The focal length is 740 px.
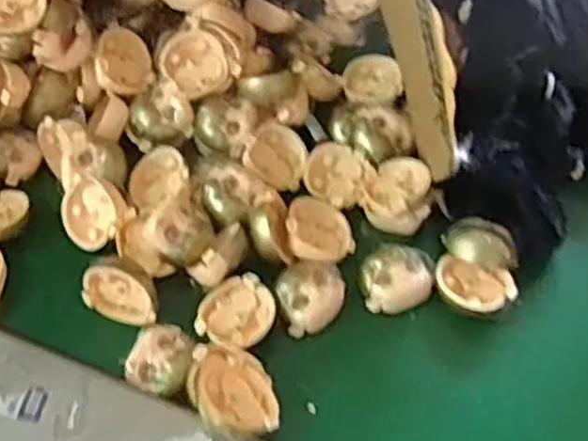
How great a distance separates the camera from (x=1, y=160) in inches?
21.60

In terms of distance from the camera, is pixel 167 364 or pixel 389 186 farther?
pixel 389 186

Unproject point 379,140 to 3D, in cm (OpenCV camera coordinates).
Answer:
(6.5, -6.0, 55.8)

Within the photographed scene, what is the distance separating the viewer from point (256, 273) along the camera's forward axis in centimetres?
49.3

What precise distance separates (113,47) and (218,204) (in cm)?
14.2

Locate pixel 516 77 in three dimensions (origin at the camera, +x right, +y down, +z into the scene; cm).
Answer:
(16.0, -10.3, 53.6)

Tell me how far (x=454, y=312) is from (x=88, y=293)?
9.62 inches

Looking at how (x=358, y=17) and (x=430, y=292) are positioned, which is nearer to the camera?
(x=430, y=292)

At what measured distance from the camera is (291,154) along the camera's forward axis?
0.559 metres

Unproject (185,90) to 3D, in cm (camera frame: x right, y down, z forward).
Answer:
(-8.1, -9.7, 55.0)

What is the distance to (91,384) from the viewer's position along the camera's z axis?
0.444 m

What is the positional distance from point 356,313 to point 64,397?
195 mm

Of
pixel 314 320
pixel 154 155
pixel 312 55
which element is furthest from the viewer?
pixel 312 55

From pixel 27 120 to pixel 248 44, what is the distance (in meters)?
0.177

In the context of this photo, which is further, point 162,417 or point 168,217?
point 168,217

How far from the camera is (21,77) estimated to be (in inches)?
21.03

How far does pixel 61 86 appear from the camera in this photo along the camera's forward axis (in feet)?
1.828

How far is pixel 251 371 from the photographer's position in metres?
0.452

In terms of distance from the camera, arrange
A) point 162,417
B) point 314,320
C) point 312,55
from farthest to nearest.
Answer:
point 312,55 → point 314,320 → point 162,417

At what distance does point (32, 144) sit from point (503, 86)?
0.354 meters

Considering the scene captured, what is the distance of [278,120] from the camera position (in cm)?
55.9

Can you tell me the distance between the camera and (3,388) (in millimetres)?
440

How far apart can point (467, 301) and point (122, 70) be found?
300 millimetres
